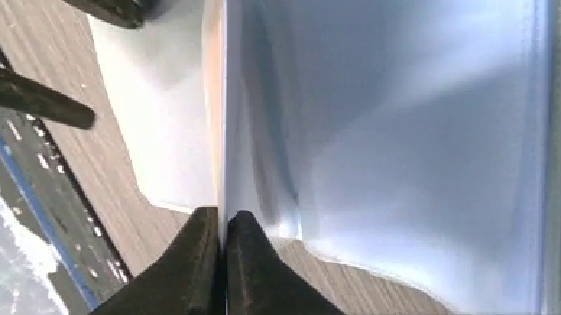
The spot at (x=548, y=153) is 0.0 cm above the table.
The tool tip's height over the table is 3.7 cm.
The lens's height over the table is 11.4 cm.
